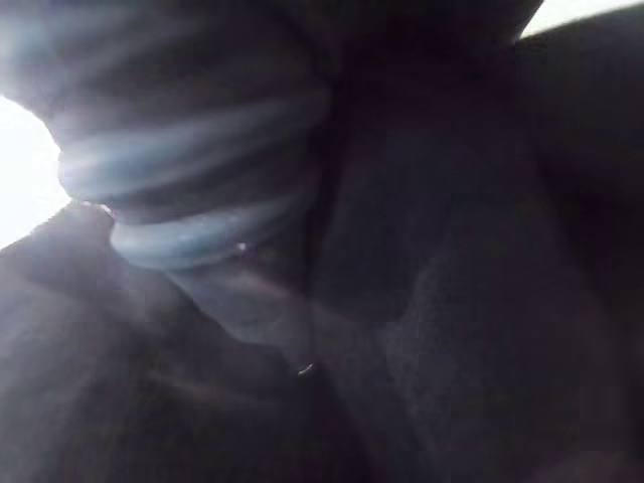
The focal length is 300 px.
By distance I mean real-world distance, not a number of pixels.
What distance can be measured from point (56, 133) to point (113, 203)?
0.013 meters

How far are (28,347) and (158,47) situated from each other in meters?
0.056

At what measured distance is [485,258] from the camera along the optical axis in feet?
0.201

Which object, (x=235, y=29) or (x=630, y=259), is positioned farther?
(x=630, y=259)

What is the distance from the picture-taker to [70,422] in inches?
1.94

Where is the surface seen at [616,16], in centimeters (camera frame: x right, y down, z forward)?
(5.7, -4.5, 5.5)

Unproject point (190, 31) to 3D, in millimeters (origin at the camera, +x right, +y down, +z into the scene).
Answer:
(-17, -30, 41)

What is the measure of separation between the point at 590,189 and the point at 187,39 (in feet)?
0.248

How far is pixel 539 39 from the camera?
0.063m

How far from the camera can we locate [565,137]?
6.3 cm

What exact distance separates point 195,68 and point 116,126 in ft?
0.048

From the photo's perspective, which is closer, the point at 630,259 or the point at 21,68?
the point at 21,68

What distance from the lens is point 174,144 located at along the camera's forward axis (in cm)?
4.5

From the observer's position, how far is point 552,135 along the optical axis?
6.4 centimetres

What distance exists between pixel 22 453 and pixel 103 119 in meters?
0.073

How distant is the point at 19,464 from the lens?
2.47 inches

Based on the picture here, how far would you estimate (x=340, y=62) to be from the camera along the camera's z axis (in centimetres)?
5.6

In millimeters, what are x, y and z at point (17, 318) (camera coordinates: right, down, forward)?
(-64, 14, 66)

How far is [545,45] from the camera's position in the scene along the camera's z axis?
0.062 metres
